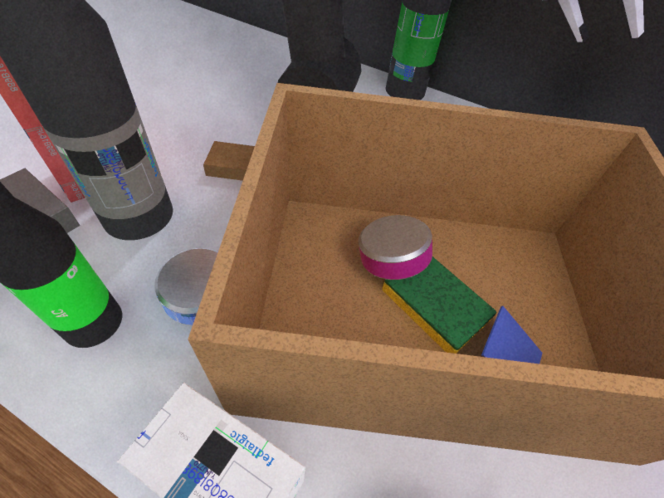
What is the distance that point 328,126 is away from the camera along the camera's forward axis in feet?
1.473

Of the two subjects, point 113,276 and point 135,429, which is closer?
point 135,429

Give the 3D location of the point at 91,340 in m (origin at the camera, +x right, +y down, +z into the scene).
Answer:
(-0.245, 0.093, 0.401)

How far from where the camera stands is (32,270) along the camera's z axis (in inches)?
11.97

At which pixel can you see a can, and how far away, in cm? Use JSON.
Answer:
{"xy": [396, 247], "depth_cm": 43.8}

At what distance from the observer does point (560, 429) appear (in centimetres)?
31.3

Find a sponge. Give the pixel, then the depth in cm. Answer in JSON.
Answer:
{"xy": [441, 305], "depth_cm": 43.7}

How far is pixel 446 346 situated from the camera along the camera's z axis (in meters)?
0.421

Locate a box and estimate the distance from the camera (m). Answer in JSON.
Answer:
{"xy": [227, 160], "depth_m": 0.564}

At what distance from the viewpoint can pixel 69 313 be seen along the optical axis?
0.357m

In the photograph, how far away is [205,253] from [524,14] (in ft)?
1.964

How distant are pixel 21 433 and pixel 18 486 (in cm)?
13.1

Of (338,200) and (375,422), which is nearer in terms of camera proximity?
(375,422)

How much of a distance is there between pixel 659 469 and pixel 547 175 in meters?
0.319

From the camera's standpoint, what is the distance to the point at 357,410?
32.6 centimetres

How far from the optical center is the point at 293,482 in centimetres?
27.8

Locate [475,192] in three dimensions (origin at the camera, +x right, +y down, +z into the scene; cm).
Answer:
(18.4, -7.3, 50.5)

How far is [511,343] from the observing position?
0.412 m

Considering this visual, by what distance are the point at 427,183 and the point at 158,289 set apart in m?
0.342

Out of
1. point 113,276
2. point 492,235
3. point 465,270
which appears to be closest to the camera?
point 113,276
